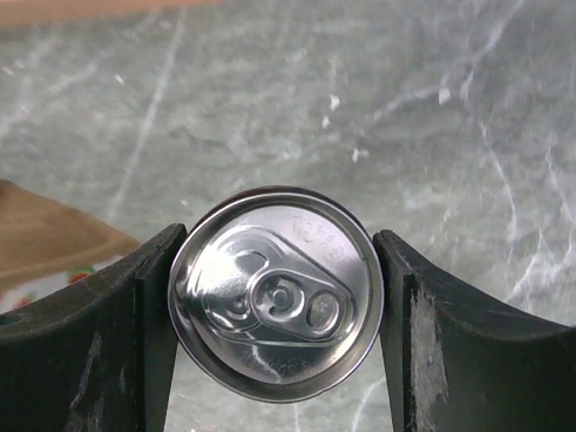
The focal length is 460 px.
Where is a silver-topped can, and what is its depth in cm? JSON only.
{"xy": [276, 288], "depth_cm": 11.7}
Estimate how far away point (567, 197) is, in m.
0.314
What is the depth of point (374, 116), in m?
0.330
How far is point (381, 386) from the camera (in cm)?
31.5
